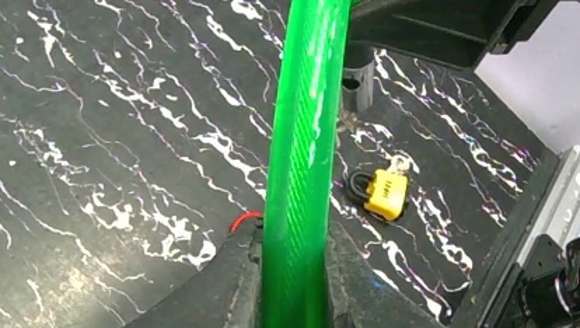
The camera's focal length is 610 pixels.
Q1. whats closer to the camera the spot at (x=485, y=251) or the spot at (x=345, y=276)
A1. the spot at (x=345, y=276)

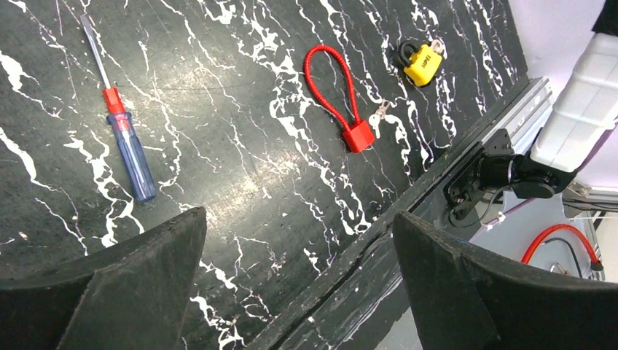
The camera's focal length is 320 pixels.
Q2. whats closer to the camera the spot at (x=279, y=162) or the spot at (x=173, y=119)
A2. the spot at (x=173, y=119)

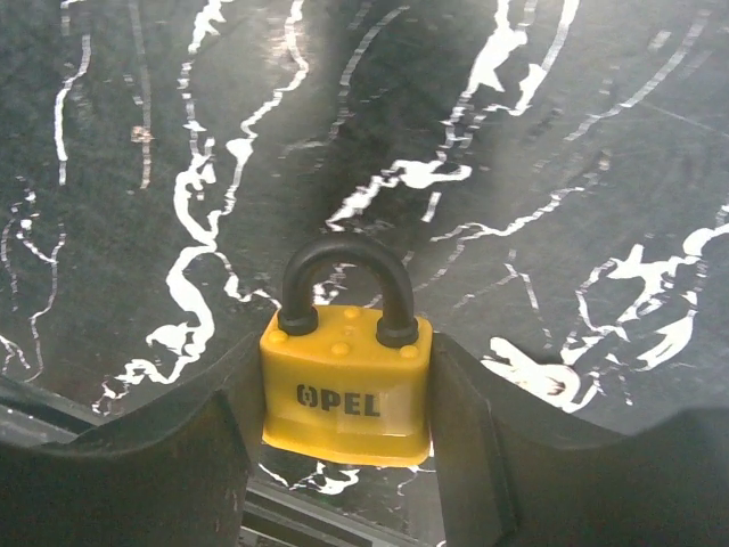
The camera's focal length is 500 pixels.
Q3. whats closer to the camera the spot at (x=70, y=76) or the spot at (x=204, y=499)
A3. the spot at (x=204, y=499)

